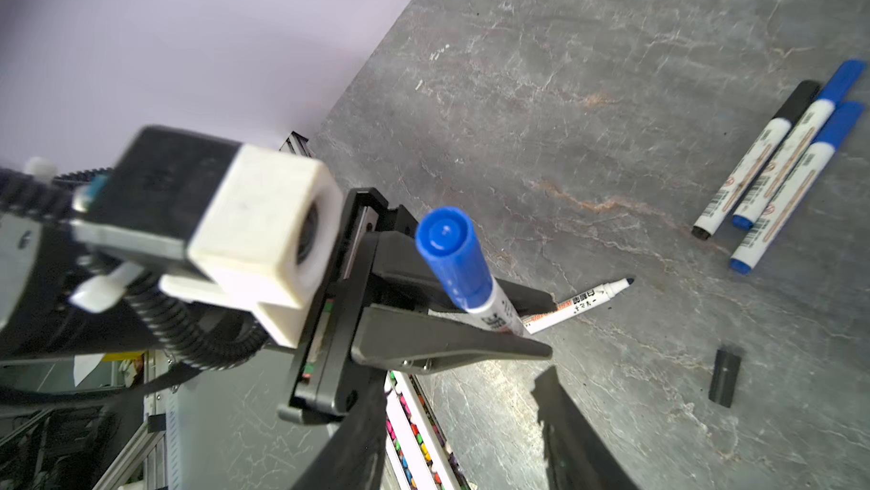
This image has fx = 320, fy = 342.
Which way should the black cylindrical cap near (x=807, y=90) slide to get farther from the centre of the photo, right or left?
Right

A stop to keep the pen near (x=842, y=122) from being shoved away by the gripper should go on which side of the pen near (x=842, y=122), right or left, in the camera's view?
Right

